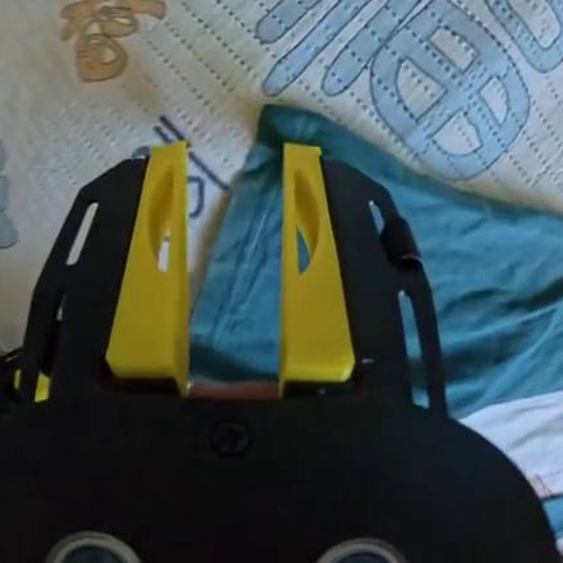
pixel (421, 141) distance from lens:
6.5 inches
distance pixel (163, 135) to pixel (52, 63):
3.6 inches
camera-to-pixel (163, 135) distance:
7.0 inches
